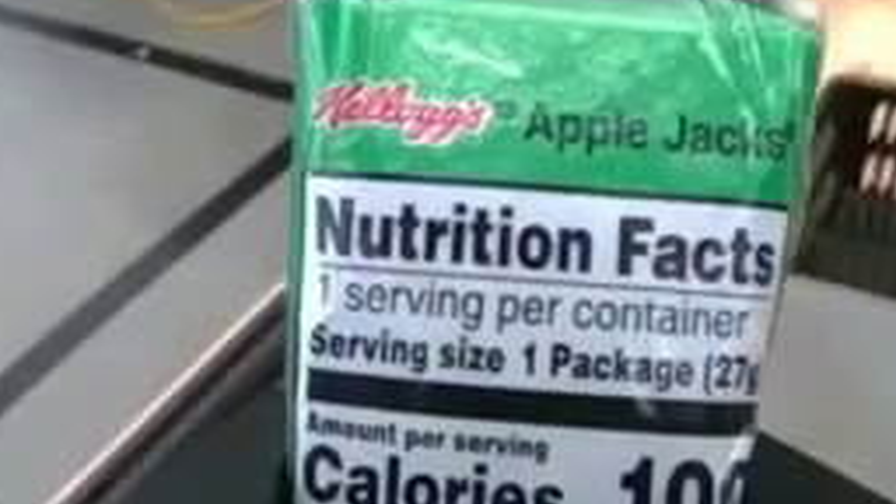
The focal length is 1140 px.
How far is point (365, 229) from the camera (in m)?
0.076
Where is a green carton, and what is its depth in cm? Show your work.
Position in the image: (544, 418)
Opposite edges: (287, 401), (752, 415)
Size in the image = sqrt((752 - 287)^2 + (415 - 401)^2) = 465 px
Real size: about 3.2 cm
Depth = focal length * real size / size in the image = 1140 * 3.2 / 465 = 7.8 cm
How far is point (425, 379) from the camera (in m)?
0.078
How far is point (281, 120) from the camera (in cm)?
221.5
